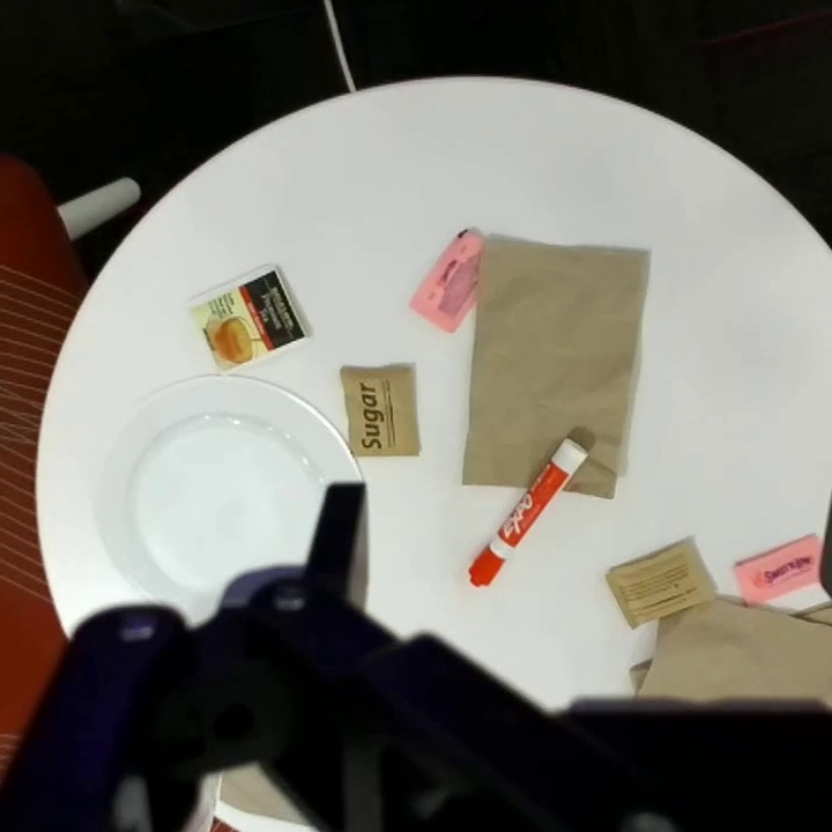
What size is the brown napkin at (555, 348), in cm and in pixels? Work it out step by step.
True size ~ 14.3 cm
Edge pixels: (544, 462), (566, 247)
Size in the image = sqrt((566 - 544)**2 + (462 - 247)**2) = 216 px
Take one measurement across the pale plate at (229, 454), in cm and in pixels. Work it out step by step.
True size ~ 17.7 cm
Edge pixels: (146, 593), (284, 389)
Size in the image = sqrt((284 - 146)**2 + (593 - 389)**2) = 246 px
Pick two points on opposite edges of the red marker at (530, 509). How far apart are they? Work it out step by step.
True size ~ 12.2 cm
Edge pixels: (474, 585), (578, 445)
Size in the image = sqrt((578 - 474)**2 + (585 - 445)**2) = 174 px
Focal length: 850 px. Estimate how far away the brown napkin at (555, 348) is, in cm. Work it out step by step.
Distance = focal length * true size / size in the image = 850 * 14.3 / 216 = 56.3 cm
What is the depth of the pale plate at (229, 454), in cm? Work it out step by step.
Distance = focal length * true size / size in the image = 850 * 17.7 / 246 = 61.2 cm
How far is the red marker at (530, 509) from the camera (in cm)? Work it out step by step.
Distance = focal length * true size / size in the image = 850 * 12.2 / 174 = 59.6 cm
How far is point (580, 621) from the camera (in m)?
0.609
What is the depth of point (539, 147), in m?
0.522
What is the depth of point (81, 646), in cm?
10.4
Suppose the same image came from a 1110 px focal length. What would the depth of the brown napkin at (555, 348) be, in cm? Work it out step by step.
Distance = focal length * true size / size in the image = 1110 * 14.3 / 216 = 73.5 cm
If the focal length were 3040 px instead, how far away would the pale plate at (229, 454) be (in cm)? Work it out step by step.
Distance = focal length * true size / size in the image = 3040 * 17.7 / 246 = 218.7 cm
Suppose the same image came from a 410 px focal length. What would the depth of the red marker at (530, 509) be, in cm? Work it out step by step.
Distance = focal length * true size / size in the image = 410 * 12.2 / 174 = 28.7 cm
